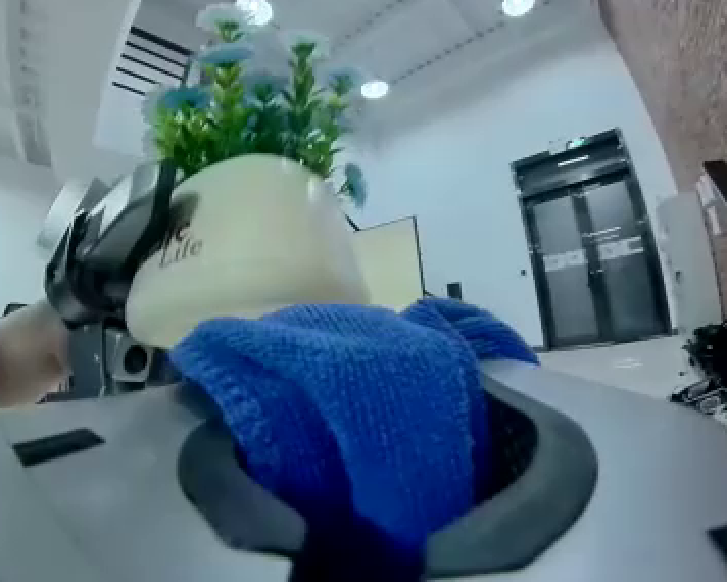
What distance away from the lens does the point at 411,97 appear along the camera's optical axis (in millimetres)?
5842

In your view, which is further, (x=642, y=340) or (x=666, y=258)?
(x=642, y=340)

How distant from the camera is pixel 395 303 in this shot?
2589 mm

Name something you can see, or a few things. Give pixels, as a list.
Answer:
- cloth [344, 411]
- pot [248, 246]

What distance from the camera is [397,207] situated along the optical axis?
6.344 metres

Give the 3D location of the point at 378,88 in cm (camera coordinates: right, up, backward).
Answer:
(23.1, 369.0, -483.8)

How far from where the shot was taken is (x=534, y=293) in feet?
15.450

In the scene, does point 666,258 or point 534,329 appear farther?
point 534,329

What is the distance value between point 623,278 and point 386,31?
6.070 m

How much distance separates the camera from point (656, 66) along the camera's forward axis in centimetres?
199.2

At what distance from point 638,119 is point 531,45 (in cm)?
242.7

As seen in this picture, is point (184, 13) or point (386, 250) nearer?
point (386, 250)

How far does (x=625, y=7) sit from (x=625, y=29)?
1.728ft

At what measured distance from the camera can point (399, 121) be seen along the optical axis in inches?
242.41

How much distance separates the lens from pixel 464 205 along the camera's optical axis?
17.483ft

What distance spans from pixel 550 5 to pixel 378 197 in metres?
5.457

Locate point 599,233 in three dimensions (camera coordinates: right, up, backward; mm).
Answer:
(3660, 681, -3977)

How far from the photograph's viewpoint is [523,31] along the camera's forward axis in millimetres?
3921
